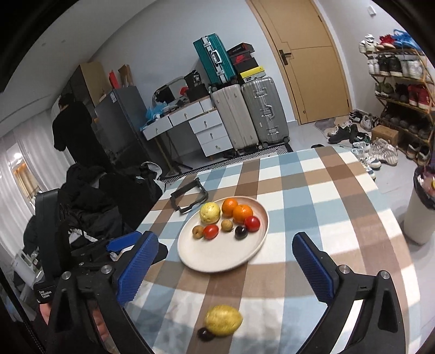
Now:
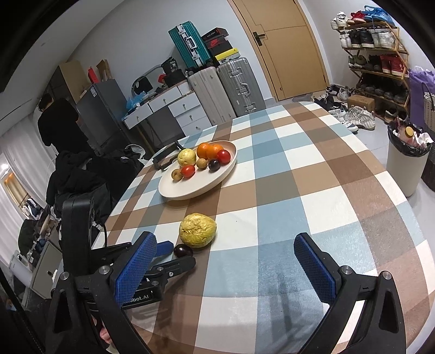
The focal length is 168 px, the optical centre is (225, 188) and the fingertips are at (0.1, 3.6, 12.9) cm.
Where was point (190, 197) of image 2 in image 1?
[213, 271]
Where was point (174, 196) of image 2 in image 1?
[196, 267]
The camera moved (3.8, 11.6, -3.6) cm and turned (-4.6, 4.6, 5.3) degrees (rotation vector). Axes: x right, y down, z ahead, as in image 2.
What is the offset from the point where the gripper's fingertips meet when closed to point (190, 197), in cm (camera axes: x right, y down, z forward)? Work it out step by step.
Same point in image 1: (213, 271)
Lens distortion: too large to triangulate
Depth by eye ≈ 32.8 cm
Right of the camera ≈ -7.0 cm
Down from the camera ≈ 1.7 cm
From the fingertips = (right, down, depth) − fingertips = (-7.0, 1.7, 32.8) − (0.1, 3.6, 12.9) = (-7.1, -1.9, 19.9) cm
If I closed now, would that point be between the fingertips? no
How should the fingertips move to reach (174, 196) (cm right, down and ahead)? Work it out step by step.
Same point in image 1: (196, 267)
Lens distortion: too large to triangulate
Depth by eye ≈ 33.6 cm
Right of the camera ≈ -10.5 cm
Down from the camera ≈ 1.6 cm
From the fingertips = (right, down, depth) − fingertips = (-10.5, 1.6, 33.6) − (0.1, 3.6, 12.9) = (-10.6, -2.0, 20.7) cm
If I closed now, would that point be between the fingertips? no
